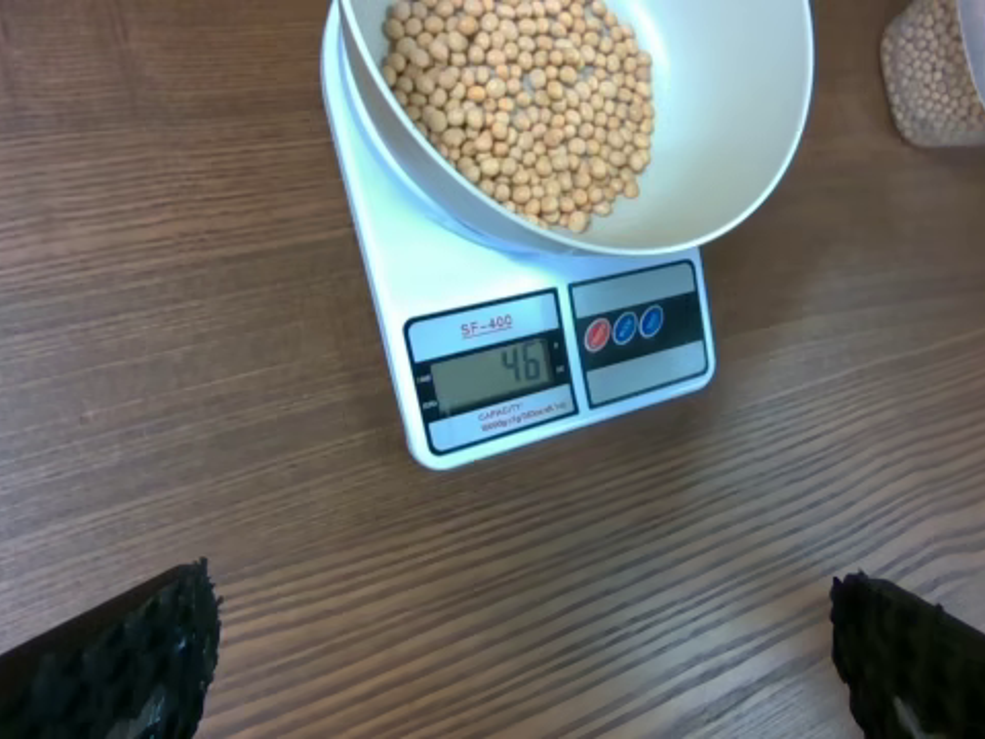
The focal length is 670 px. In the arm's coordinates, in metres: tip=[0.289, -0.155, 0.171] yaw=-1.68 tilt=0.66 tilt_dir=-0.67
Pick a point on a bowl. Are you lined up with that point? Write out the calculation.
Bowl: pixel (729, 48)
Going straight down, the gripper lands at: (363, 492)
Offset right in the picture ≈ 0.124 m
Offset up in the picture ≈ 0.175 m
Picture right, in the arm's axes = (cos(yaw), sin(yaw)) = (cos(-1.68), sin(-1.68)) = (-0.109, -0.994)
Picture up, in the arm's axes = (-sin(yaw), cos(yaw)) = (0.994, -0.109)
Move = offset right · picture right + offset up · picture up = 0.124 · (-0.109, -0.994) + 0.175 · (0.994, -0.109) = (0.160, -0.142) m
New position = tip + move = (0.289, -0.155) + (0.160, -0.142) = (0.449, -0.297) m
Distance to move = √(0.160² + (-0.142)²) = 0.214 m
Lined up (within 0.02 m)? 0.214 ≥ 0.02, so no
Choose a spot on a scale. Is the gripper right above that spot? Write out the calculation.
Scale: pixel (542, 341)
Going straight down, the gripper lands at: (363, 492)
Offset right in the picture ≈ 0.069 m
Offset up in the picture ≈ 0.062 m
Picture right, in the arm's axes = (cos(yaw), sin(yaw)) = (cos(-1.68), sin(-1.68)) = (-0.109, -0.994)
Picture up, in the arm's axes = (-sin(yaw), cos(yaw)) = (0.994, -0.109)
Move = offset right · picture right + offset up · picture up = 0.069 · (-0.109, -0.994) + 0.062 · (0.994, -0.109) = (0.054, -0.075) m
New position = tip + move = (0.289, -0.155) + (0.054, -0.075) = (0.343, -0.230) m
Distance to move = √(0.054² + (-0.075)²) = 0.092 m
Lined up (within 0.02 m)? 0.092 ≥ 0.02, so no
